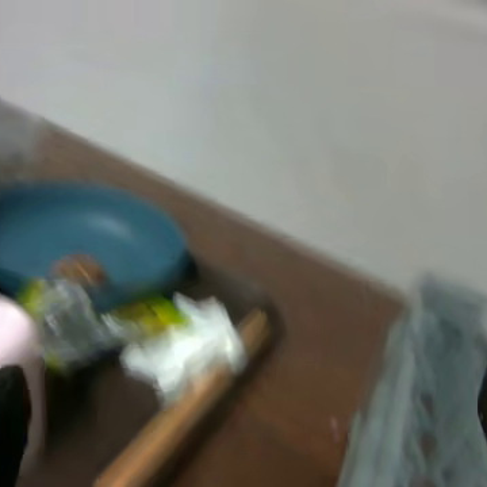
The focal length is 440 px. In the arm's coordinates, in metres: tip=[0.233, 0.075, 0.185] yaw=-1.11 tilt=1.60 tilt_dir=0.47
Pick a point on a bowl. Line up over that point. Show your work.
Bowl: pixel (31, 223)
Where the gripper would land: below the picture
Error right in the picture: about -0.205 m
Error up in the picture: about 0.352 m
Picture right, in the arm's axes = (cos(yaw), sin(yaw)) = (cos(-1.11), sin(-1.11)) = (0.445, -0.896)
Picture up, in the arm's axes = (-sin(yaw), cos(yaw)) = (0.896, 0.445)
Move = error right * picture right + error up * picture up = -0.205 * (0.445, -0.896) + 0.352 * (0.896, 0.445) = (0.224, 0.340) m
Goal = tip + move = (0.233, 0.075) + (0.224, 0.340) = (0.457, 0.415) m
Distance to move = sqrt(0.224^2 + 0.340^2) = 0.407 m
Lined up already (within 0.02 m)? 0.407 >= 0.02, so no
